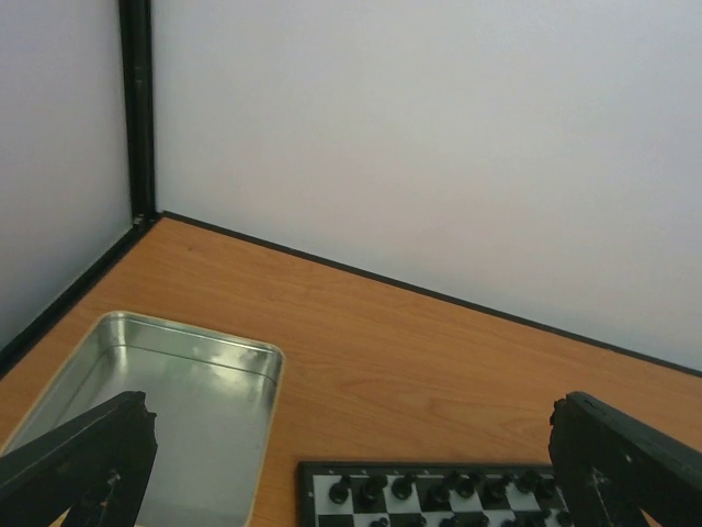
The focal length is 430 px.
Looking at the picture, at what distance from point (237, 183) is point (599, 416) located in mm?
604

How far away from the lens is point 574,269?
0.632 meters

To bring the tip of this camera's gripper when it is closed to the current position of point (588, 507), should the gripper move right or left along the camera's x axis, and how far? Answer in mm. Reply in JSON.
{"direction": "right", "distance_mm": 44}

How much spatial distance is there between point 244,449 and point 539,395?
37.6 centimetres

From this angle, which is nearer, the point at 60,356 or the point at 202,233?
the point at 60,356

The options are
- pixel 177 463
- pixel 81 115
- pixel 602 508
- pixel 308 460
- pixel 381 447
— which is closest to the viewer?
pixel 602 508

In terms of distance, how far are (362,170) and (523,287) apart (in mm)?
310

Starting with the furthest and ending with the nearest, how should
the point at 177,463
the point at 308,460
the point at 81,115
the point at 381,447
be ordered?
the point at 81,115 → the point at 381,447 → the point at 308,460 → the point at 177,463

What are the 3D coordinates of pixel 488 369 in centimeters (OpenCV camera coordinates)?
(18.6, 13.8, 56.4)

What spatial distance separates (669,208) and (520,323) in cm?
25.5

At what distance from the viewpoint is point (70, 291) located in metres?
0.528

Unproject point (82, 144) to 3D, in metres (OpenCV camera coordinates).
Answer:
(-0.309, -0.140, 0.495)

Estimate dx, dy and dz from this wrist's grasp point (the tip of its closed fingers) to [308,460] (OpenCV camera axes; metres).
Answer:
(-0.038, 0.151, 0.311)

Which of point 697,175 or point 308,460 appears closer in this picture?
point 308,460

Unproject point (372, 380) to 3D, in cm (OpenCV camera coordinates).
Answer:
(2.9, 13.4, 49.9)

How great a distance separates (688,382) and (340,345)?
1.808 ft

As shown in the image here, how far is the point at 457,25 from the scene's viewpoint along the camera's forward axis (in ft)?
1.540

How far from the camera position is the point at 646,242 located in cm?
59.1

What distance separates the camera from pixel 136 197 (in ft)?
2.092

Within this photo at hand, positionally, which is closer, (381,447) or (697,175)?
(381,447)

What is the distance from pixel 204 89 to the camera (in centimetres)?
55.1

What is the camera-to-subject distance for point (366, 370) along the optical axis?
509mm

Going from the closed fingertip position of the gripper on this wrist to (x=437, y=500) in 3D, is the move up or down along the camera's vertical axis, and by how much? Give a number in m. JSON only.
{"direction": "down", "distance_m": 0.178}

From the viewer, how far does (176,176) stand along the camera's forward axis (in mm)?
633

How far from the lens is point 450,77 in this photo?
502mm

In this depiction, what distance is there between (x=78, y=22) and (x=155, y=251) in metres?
0.269

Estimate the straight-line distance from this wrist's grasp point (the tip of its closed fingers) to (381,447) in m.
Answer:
0.374
